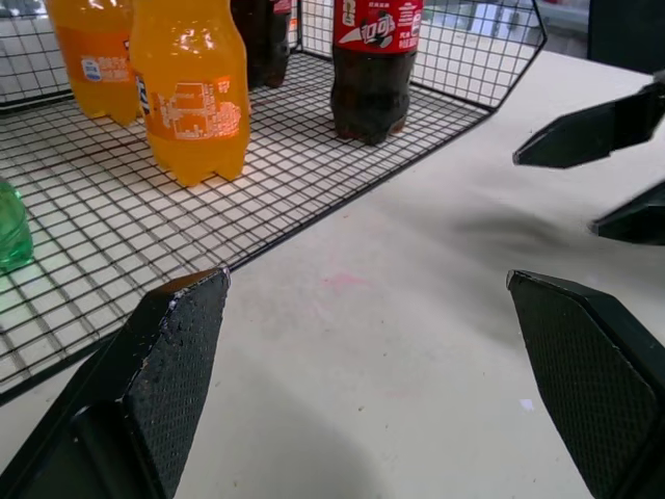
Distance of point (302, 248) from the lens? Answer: About 0.215 m.
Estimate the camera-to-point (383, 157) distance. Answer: About 0.301 m.
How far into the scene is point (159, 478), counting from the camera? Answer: About 0.064 m.
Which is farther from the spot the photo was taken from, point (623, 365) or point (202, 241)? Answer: Point (202, 241).
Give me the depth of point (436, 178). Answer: About 0.282 m.
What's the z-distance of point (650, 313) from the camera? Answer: About 0.191 m.
